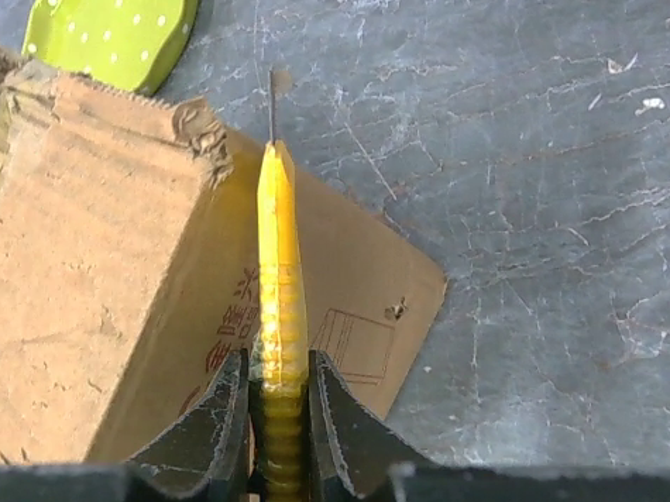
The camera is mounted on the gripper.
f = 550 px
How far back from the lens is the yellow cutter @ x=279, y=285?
112 millimeters
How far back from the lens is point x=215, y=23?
404 millimeters
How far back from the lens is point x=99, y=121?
134 millimeters
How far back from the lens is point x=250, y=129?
365 millimeters
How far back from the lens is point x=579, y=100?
274 millimeters
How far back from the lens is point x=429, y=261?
266 millimeters
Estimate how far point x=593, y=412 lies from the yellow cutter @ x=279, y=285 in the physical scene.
186 millimeters
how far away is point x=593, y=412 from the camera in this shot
240 millimeters
